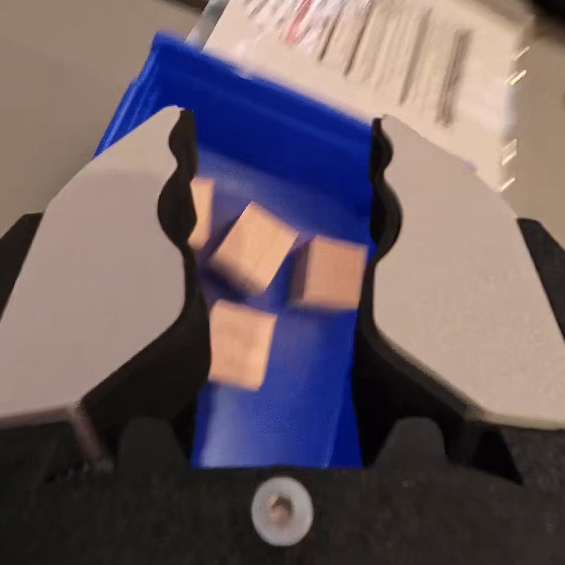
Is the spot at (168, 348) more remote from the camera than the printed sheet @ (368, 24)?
No
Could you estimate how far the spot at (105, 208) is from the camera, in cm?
9.1 centimeters
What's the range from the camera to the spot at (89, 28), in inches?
13.7 inches
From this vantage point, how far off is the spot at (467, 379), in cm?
7.0 centimeters
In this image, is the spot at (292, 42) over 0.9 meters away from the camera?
No
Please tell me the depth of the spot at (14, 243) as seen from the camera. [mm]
85 millimeters
